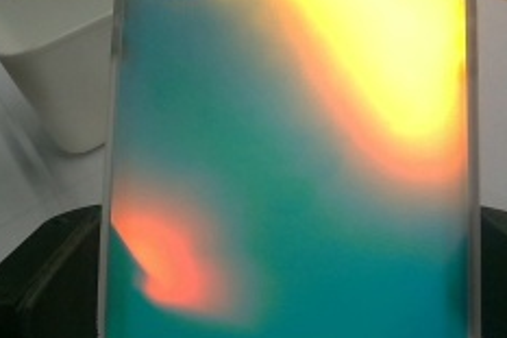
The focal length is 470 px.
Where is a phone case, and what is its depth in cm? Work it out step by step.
Position in the image: (286, 212)
Opposite edges: (103, 211), (477, 211)
Span in the image = 477 - 103 = 374 px
Actual span ~ 6.6 cm
Distance = focal length * actual span / span in the image = 470 * 6.6 / 374 = 8.3 cm
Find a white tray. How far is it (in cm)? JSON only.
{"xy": [51, 57], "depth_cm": 29.0}
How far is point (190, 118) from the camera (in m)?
0.085
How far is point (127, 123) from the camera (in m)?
0.086
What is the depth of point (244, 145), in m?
0.084
